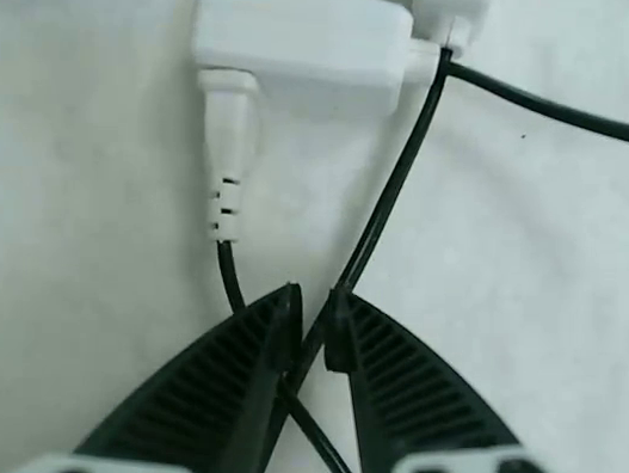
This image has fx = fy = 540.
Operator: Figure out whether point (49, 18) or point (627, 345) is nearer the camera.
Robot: point (627, 345)
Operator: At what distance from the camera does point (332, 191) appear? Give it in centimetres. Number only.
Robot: 14.9
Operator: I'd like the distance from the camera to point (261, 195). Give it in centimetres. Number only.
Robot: 15.0
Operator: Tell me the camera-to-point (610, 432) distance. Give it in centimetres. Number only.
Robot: 13.7
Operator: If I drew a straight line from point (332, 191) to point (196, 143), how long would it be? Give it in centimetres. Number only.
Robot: 4.1
